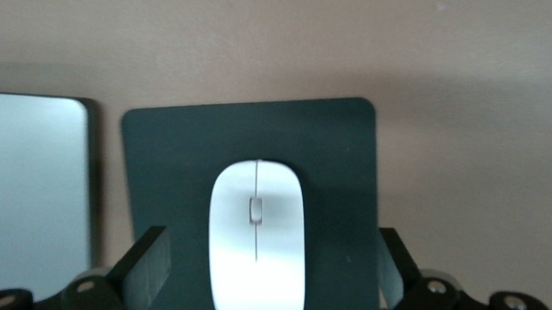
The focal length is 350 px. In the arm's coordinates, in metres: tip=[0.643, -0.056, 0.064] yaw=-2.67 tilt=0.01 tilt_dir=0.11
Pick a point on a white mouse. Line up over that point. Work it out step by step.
White mouse: pixel (257, 242)
Going straight down, the gripper lands at: (279, 208)
Gap right in the picture ≈ -0.014 m
Gap up in the picture ≈ -0.021 m
Picture right, in the arm's axes = (cos(yaw), sin(yaw)) = (cos(-2.67), sin(-2.67)) = (-0.891, -0.454)
Picture up, in the arm's axes = (-sin(yaw), cos(yaw)) = (0.454, -0.891)
Move = gap right × picture right + gap up × picture up = -0.014 × (-0.891, -0.454) + (-0.021) × (0.454, -0.891) = (0.003, 0.025) m
New position = tip + move = (0.643, -0.056) + (0.003, 0.025) = (0.646, -0.031) m
Distance to move = √(0.003² + 0.025²) = 0.025 m
Lined up already (within 0.02 m)? 0.025 ≥ 0.02, so no
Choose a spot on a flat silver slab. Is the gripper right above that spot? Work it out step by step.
Flat silver slab: pixel (40, 182)
Going straight down, the gripper lands at: (279, 208)
Gap right in the picture ≈ -0.149 m
Gap up in the picture ≈ 0.018 m
Picture right, in the arm's axes = (cos(yaw), sin(yaw)) = (cos(-2.67), sin(-2.67)) = (-0.891, -0.454)
Picture up, in the arm's axes = (-sin(yaw), cos(yaw)) = (0.454, -0.891)
Move = gap right × picture right + gap up × picture up = -0.149 × (-0.891, -0.454) + 0.018 × (0.454, -0.891) = (0.141, 0.052) m
New position = tip + move = (0.643, -0.056) + (0.141, 0.052) = (0.784, -0.004) m
Distance to move = √(0.141² + 0.052²) = 0.150 m
Lined up (within 0.02 m)? 0.150 ≥ 0.02, so no
